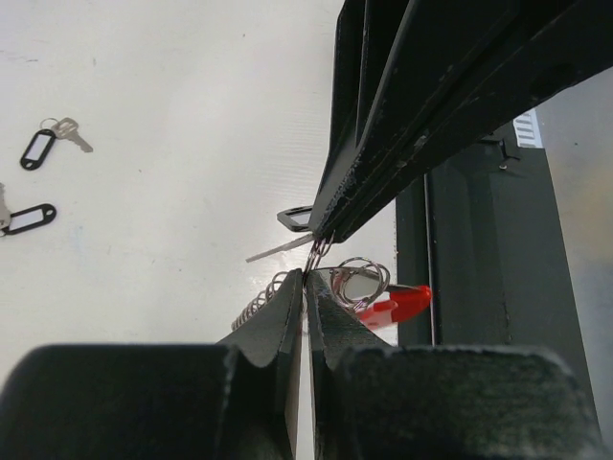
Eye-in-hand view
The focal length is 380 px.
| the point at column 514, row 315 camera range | 34.0 centimeters |
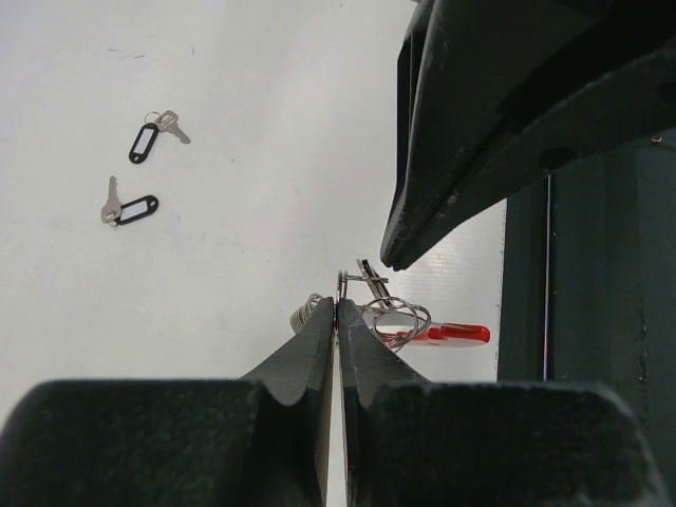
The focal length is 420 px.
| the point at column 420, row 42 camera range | 12.8 centimeters |
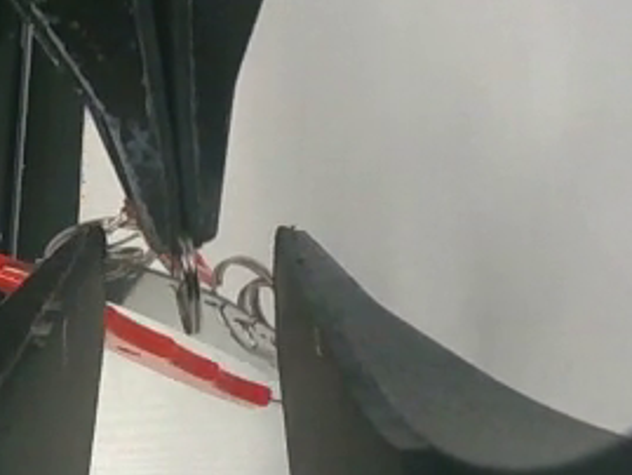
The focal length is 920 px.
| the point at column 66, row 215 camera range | 42.4 centimeters |
